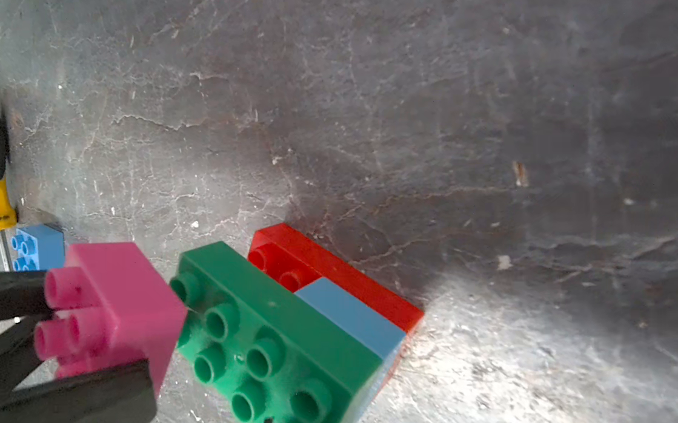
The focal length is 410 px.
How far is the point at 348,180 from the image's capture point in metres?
0.155

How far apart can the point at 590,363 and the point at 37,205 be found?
1.081 ft

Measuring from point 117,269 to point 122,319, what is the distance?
1.9 cm

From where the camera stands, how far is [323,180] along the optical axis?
6.27 inches

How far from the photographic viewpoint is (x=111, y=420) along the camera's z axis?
0.270 feet

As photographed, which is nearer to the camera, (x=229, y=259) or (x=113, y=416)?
(x=113, y=416)

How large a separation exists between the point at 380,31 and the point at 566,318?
0.326 ft

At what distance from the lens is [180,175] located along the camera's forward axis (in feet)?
0.636

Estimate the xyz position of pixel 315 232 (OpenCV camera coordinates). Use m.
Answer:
(-0.010, 0.008, 0.163)

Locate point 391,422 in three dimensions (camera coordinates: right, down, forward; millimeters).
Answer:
(18, 75, 158)

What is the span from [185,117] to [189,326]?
0.108 meters

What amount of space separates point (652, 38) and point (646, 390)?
83 mm

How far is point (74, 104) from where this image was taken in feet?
0.755

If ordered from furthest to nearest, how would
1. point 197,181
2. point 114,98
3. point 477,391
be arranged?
point 114,98 > point 197,181 > point 477,391

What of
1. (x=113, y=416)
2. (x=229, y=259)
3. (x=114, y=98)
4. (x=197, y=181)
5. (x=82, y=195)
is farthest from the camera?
(x=82, y=195)

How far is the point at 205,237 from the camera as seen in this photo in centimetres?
19.1

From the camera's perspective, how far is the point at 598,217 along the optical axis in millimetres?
125

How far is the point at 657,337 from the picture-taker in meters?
0.123

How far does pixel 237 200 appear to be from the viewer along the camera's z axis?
179mm

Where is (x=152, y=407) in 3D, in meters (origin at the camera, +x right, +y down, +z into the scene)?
(-0.047, 0.046, 0.093)

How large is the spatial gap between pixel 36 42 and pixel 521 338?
31.1cm

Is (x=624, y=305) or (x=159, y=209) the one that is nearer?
(x=624, y=305)

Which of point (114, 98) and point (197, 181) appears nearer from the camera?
point (197, 181)
